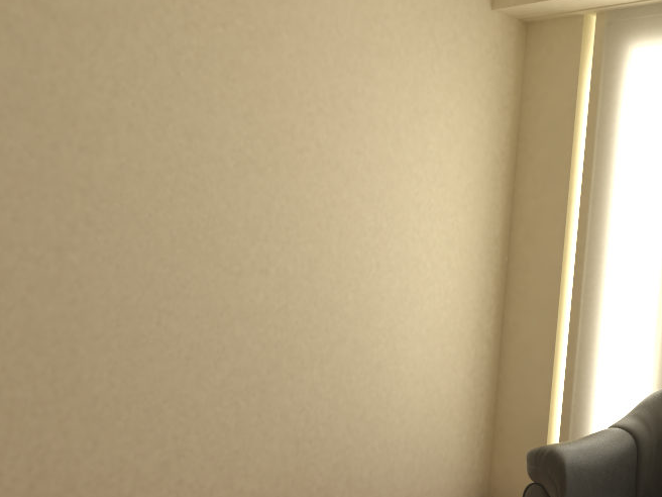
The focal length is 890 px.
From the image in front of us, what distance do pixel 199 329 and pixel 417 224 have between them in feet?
4.34

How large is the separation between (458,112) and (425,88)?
10.7 inches

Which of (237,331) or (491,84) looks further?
(491,84)

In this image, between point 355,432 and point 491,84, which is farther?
point 491,84

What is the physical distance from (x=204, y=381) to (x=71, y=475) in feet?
2.11

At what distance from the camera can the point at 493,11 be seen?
466cm

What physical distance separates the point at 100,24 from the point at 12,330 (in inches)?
44.4

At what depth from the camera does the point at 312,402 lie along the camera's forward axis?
401 centimetres

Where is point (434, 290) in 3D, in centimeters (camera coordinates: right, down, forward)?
(52, 21, 450)

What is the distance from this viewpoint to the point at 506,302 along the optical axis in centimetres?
487

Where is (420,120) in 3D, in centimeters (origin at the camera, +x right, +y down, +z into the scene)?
(43, -61, 435)

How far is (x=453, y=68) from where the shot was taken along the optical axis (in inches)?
177

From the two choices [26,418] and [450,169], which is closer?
[26,418]

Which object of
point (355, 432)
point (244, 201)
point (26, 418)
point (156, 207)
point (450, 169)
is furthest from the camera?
point (450, 169)

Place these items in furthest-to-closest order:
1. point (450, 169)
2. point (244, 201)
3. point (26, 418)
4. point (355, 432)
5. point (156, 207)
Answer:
point (450, 169) → point (355, 432) → point (244, 201) → point (156, 207) → point (26, 418)

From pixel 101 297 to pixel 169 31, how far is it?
40.6 inches

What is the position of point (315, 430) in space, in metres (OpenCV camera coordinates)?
(-0.07, 0.83, 4.03)

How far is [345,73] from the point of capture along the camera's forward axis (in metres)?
4.01

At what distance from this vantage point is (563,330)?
15.3ft

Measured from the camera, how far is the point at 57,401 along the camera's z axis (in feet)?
10.5

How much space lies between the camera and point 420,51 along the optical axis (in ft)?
14.2

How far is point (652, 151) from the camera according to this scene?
4263 mm

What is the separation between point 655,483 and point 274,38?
7.93 ft
